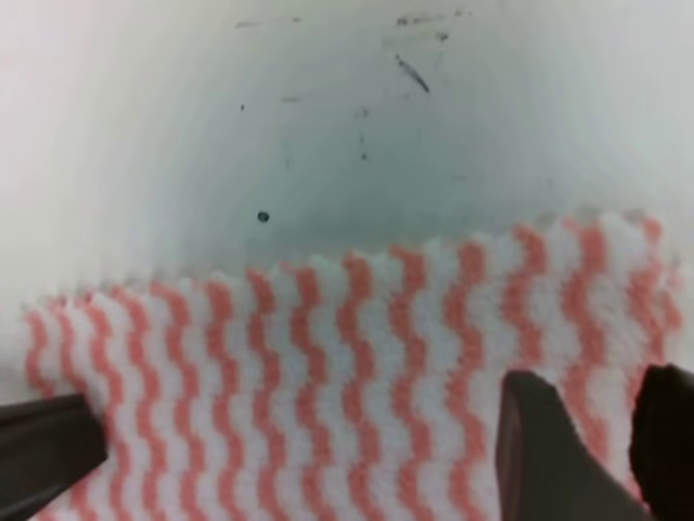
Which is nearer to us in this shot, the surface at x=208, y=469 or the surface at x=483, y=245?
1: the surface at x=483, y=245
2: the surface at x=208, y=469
1: the surface at x=483, y=245
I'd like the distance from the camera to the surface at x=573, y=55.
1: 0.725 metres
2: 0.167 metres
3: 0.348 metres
2: 0.167 metres
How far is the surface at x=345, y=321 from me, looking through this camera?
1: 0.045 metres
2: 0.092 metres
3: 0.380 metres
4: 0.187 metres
4: 0.187 metres
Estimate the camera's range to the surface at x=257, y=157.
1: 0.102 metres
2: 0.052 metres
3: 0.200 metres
3: 0.200 metres
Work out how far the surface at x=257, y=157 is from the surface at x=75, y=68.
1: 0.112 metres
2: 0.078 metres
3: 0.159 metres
2: 0.078 metres
